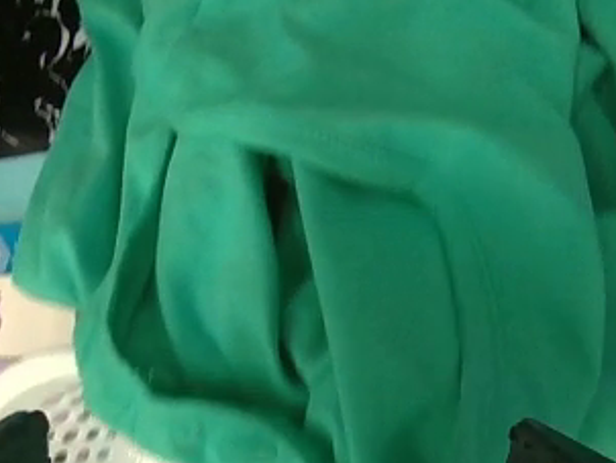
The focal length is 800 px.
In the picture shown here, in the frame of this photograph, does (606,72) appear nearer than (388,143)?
No

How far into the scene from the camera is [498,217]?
0.204 meters

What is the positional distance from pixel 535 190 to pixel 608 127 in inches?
2.84

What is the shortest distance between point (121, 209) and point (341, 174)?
0.355 ft

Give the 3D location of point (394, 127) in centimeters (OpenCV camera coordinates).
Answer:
(2.2, -2.6, 20.7)

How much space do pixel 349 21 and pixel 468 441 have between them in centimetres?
12.8

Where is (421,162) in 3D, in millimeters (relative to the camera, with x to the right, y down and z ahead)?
(29, -17, 208)

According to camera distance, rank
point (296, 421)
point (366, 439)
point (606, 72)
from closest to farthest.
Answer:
1. point (366, 439)
2. point (296, 421)
3. point (606, 72)

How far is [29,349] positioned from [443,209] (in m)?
0.240

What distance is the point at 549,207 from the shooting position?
0.199m

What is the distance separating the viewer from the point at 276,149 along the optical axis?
0.216 m

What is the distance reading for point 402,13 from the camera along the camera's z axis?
243mm

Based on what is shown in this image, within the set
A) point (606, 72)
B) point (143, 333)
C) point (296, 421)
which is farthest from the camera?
point (606, 72)

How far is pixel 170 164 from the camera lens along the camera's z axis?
26.5cm

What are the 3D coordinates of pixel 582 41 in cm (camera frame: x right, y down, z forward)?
(8.6, -5.9, 26.2)

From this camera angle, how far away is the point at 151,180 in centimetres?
27.5

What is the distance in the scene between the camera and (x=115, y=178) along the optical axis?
29.7cm

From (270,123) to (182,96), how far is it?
0.042 metres

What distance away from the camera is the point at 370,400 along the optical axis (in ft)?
0.601

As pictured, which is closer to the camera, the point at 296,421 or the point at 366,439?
the point at 366,439

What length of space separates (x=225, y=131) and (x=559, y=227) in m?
0.095

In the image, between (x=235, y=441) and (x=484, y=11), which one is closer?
(x=235, y=441)

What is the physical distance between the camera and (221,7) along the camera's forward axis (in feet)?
0.837
